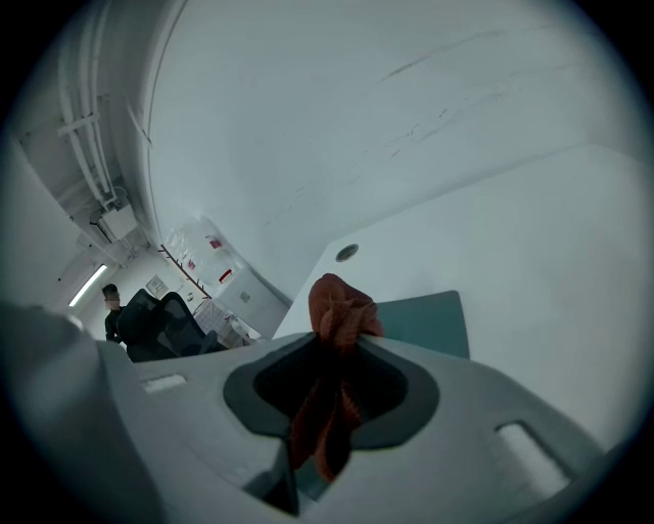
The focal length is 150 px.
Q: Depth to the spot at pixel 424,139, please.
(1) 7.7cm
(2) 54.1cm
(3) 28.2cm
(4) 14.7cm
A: 3
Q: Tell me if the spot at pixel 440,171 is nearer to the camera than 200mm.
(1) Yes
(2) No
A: 2
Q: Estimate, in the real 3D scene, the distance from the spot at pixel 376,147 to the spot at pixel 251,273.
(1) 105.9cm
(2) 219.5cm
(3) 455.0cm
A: 1
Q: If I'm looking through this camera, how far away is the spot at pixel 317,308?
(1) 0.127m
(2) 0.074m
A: 1
